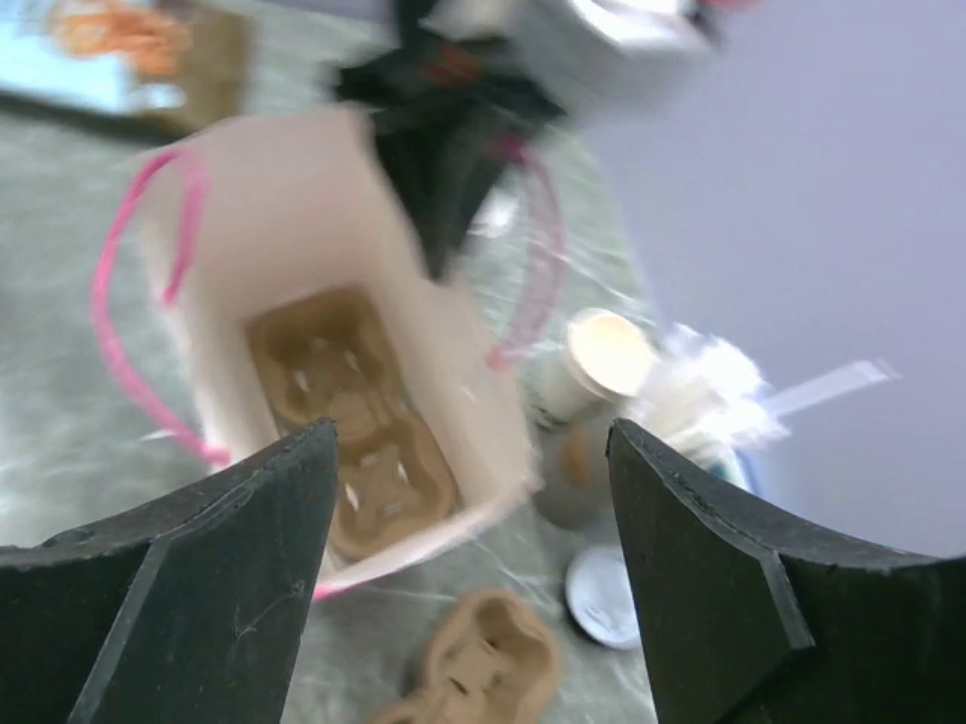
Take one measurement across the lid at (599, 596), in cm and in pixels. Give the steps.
Physical size ≈ 9.0 cm
Endpoints: (590, 549), (609, 646)
Apparent size = √((609 - 590)² + (646 - 549)²) = 99 px
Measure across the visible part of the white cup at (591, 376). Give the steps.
Physical size ≈ 12.4 cm
Endpoints: (564, 424), (625, 318)
Apparent size = √((625 - 564)² + (424 - 318)²) = 122 px
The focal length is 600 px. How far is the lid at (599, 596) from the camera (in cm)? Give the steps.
Distance from the camera = focal length × physical size / apparent size = 600 × 9.0 / 99 = 54.5 cm
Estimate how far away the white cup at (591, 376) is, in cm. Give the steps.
Distance from the camera = focal length × physical size / apparent size = 600 × 12.4 / 122 = 61.0 cm
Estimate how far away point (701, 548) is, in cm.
8.3
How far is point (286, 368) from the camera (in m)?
0.478
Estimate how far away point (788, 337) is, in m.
0.654
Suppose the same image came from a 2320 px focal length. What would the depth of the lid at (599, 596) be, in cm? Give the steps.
Distance from the camera = focal length × physical size / apparent size = 2320 × 9.0 / 99 = 210.9 cm
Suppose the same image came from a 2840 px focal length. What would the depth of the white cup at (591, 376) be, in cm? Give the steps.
Distance from the camera = focal length × physical size / apparent size = 2840 × 12.4 / 122 = 288.7 cm
